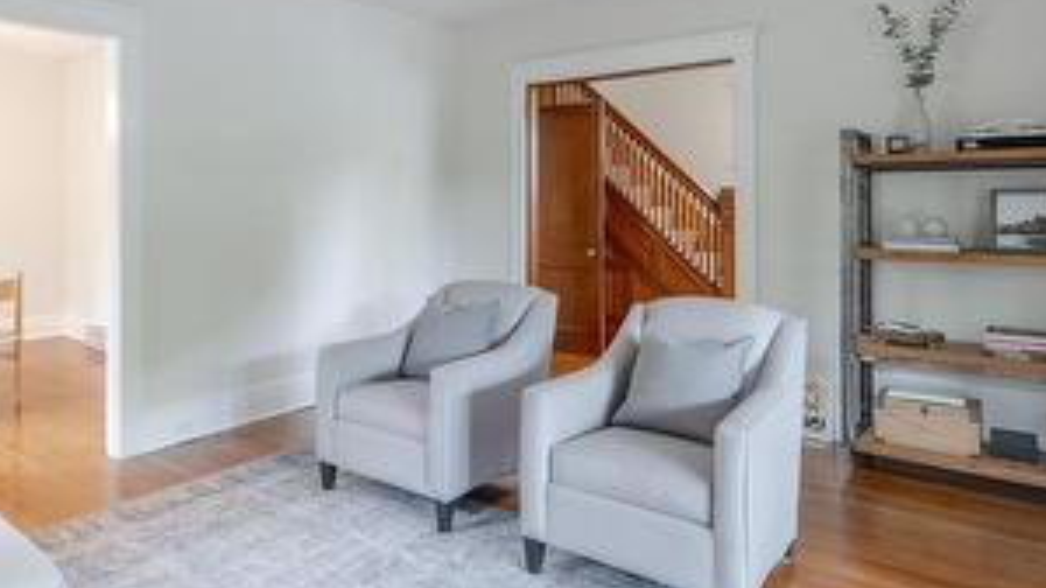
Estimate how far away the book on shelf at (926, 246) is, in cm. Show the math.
Endpoints: (880, 245), (960, 245)
Physical size ≈ 36.1 cm
Size in the image = 960 - 880 = 80 px
Focal length ≈ 760 px
Depth = focal length · physical size / size in the image = 760 · 36.1 / 80 = 342.9 cm
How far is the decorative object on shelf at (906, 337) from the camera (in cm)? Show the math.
Endpoints: (867, 332), (945, 339)
Physical size ≈ 35.5 cm
Size in the image = √((945 - 867)² + (339 - 332)²) = 78 px
Depth = focal length · physical size / size in the image = 760 · 35.5 / 78 = 345.9 cm
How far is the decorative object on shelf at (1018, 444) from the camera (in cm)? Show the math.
Endpoints: (985, 444), (1043, 452)
Physical size ≈ 25.5 cm
Size in the image = √((1043 - 985)² + (452 - 444)²) = 59 px
Depth = focal length · physical size / size in the image = 760 · 25.5 / 59 = 328.5 cm
